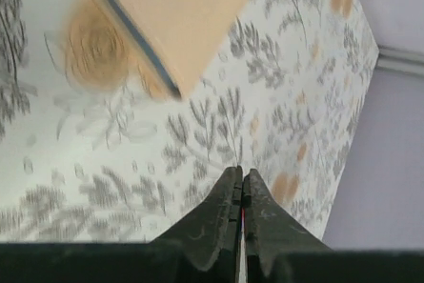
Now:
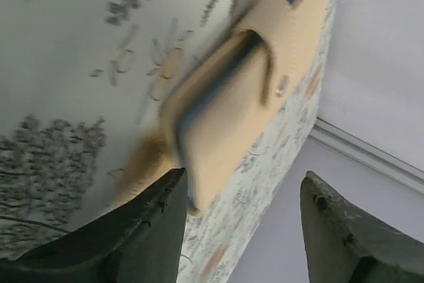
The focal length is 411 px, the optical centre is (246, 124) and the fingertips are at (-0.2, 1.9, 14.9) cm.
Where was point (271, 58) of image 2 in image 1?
out of view
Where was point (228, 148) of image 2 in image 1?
[190, 28]
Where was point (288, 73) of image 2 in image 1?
out of view
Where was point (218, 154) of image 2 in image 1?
[177, 32]
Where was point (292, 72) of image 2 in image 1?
out of view
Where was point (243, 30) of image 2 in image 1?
out of view
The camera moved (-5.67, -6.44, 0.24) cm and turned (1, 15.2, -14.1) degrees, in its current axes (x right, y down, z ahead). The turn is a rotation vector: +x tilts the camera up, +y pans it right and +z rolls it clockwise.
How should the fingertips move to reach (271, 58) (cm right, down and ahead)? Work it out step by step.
Match in image 1: out of view, so can't triangulate
Depth ≈ 15.5 cm
Right of the camera = (x - centre x) · depth / focal length = (271 - 246) · 15.5 / 411 = 0.9 cm
Down from the camera = (y - centre y) · depth / focal length = (58 - 124) · 15.5 / 411 = -2.5 cm
From the fingertips = (right, down, depth) - fingertips = (0.9, -2.5, 15.5) - (-0.2, 1.9, 14.9) = (1.1, -4.4, 0.6) cm
If I closed now, would that point be between the fingertips? no
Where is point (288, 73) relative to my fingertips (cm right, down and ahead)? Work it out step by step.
Match in image 1: out of view, so can't triangulate
Depth ≈ 17.4 cm
Right of the camera = (x - centre x) · depth / focal length = (288 - 246) · 17.4 / 411 = 1.8 cm
Down from the camera = (y - centre y) · depth / focal length = (73 - 124) · 17.4 / 411 = -2.2 cm
From the fingertips = (right, down, depth) - fingertips = (1.8, -2.2, 17.4) - (-0.2, 1.9, 14.9) = (2.0, -4.1, 2.5) cm
If I closed now, would that point be between the fingertips? no
